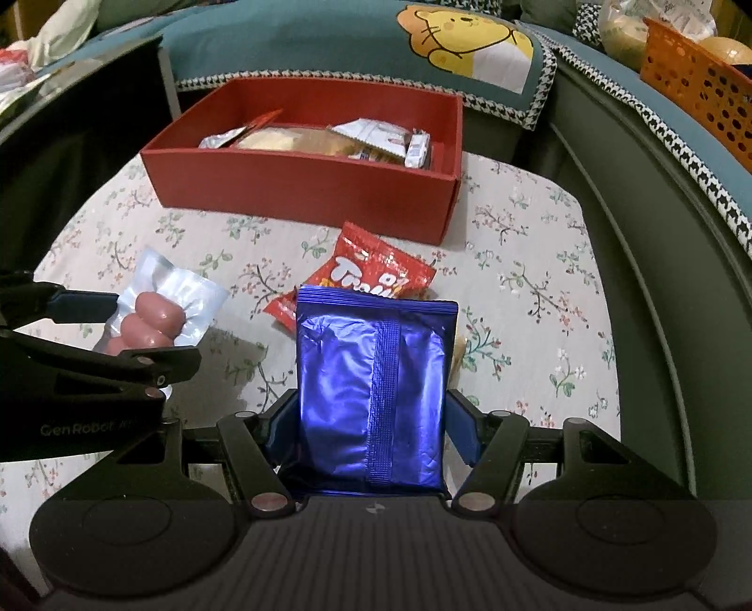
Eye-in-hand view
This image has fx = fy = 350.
1. The red box seen at column 385, row 198 is where the yellow lion needs to go. Does it have to move closer to the camera or farther from the camera?
Options: farther | closer
closer
2. Does the blue foil pouch have a width larger than 3.2cm?
Options: No | Yes
Yes
3. In terms of distance from the camera, is the floral cloth seen at column 515, row 262 closer or farther than the yellow lion?
Options: closer | farther
closer
4. Is the floral cloth seen at column 515, row 262 on the right-hand or left-hand side of the red box seen at column 385, row 198 in this picture?
Options: left | right
right
